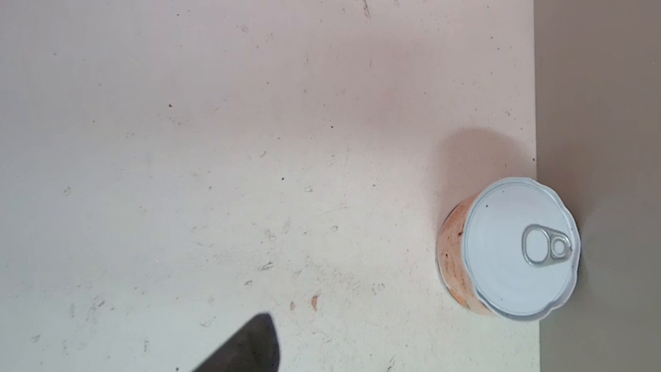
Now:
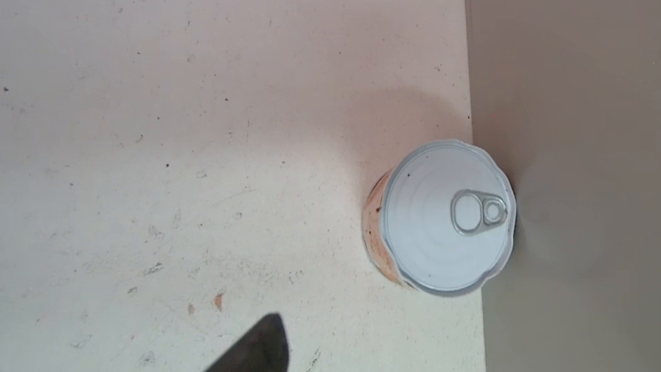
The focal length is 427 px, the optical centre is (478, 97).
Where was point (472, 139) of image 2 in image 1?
[538, 180]
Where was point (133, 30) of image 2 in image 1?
[265, 63]
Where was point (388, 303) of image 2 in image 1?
[455, 324]
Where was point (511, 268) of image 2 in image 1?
[574, 303]
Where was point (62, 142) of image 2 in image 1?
[206, 152]
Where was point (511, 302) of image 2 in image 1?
[571, 336]
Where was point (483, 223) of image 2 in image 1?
[550, 257]
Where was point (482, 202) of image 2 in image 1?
[549, 238]
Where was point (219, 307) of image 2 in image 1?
[314, 307]
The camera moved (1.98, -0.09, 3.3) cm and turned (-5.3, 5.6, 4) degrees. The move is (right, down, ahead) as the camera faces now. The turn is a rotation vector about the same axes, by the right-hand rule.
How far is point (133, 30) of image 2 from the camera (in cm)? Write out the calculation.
Match in image 1: (265, 63)
Lens distortion: small
Without the rotation = (265, 63) rotated by (5.3, -5.6, -4) degrees = (204, 37)
Disparity in x = 204 - 133 = 71 px
Pixels from centre = 204 - 478 = -274 px
Depth = (focal length * move right - pixels from centre * move ahead) / disparity = (427 * 1.98 - (-274) * 3.3) / 71 = (845.46 - (-904.2)) / 71 = 1749.66 / 71 = 24.6 cm
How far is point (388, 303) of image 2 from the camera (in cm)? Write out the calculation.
Match in image 1: (455, 324)
Lens distortion: small, but non-square pixels can throw off triangulation
Depth: about 25.3 cm
